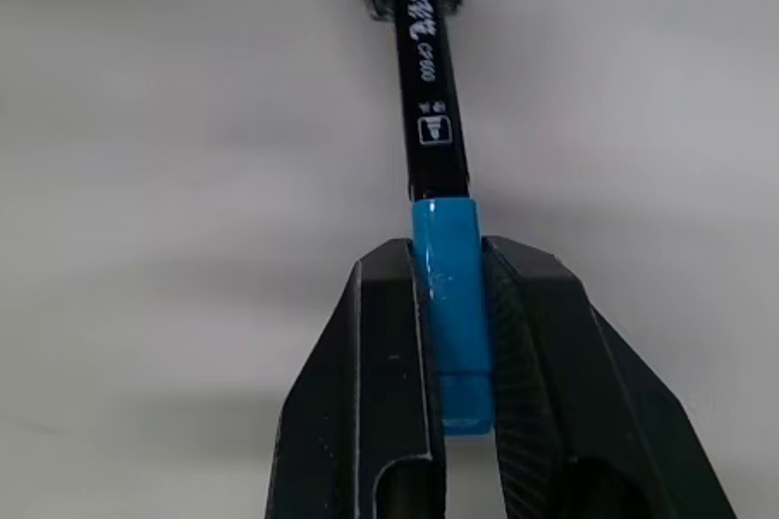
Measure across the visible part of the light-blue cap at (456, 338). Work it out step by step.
Real span ~ 3.3 cm
Edge pixels: (443, 198), (466, 435)
Span in pixels = sqrt((466 - 443)**2 + (435 - 198)**2) = 238 px
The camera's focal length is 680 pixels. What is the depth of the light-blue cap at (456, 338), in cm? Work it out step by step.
Distance = focal length * real span / span in pixels = 680 * 3.3 / 238 = 9.4 cm
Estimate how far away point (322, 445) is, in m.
0.062
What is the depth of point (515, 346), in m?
0.074
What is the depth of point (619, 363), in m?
0.068
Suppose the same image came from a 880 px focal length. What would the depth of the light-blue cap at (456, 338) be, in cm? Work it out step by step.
Distance = focal length * real span / span in pixels = 880 * 3.3 / 238 = 12.2 cm
